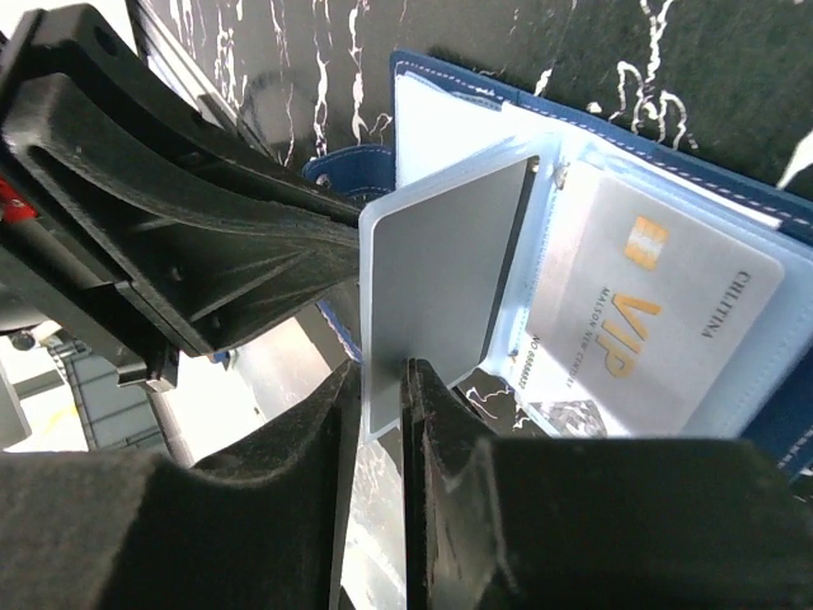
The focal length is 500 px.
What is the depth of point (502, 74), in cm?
14.6
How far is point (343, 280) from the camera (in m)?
0.19
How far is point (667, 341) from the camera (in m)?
0.12
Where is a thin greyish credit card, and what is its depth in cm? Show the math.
Position in the image: (648, 301)
Opposite edges: (542, 264), (729, 359)
Span in pixels = √((729 - 542)² + (359 - 264)²) = 210 px
True span ≈ 5.3 cm
Depth = focal length · true span / span in pixels = 500 · 5.3 / 210 = 12.6 cm
